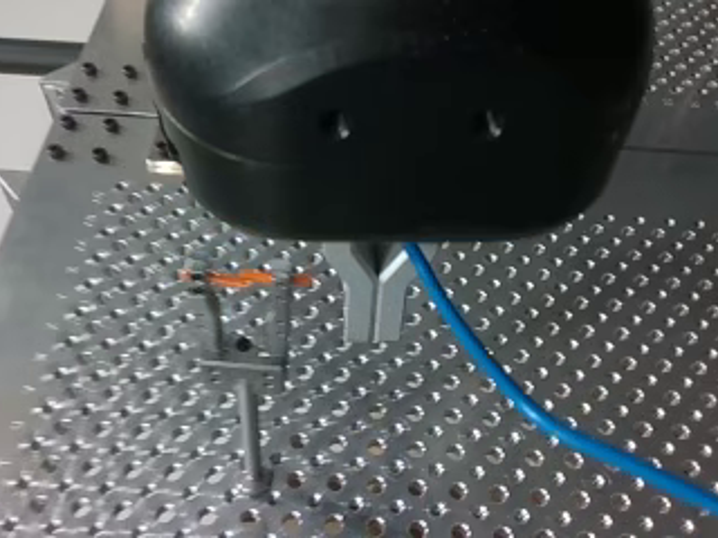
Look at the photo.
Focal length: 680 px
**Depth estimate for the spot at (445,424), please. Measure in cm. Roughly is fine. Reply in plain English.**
From the viewpoint of this photo, the spot at (445,424) is 36 cm away.

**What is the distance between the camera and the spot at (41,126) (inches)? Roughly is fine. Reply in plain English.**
The distance from the camera to the spot at (41,126) is 21 in.

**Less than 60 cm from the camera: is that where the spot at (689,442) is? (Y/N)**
Y

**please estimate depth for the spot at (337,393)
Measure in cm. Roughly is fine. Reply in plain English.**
Along the camera's viewing axis, the spot at (337,393) is 36 cm out.

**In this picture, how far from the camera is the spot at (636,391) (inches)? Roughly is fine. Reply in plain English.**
Measured from the camera, the spot at (636,391) is 15 in away.

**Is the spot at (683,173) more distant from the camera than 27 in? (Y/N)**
N

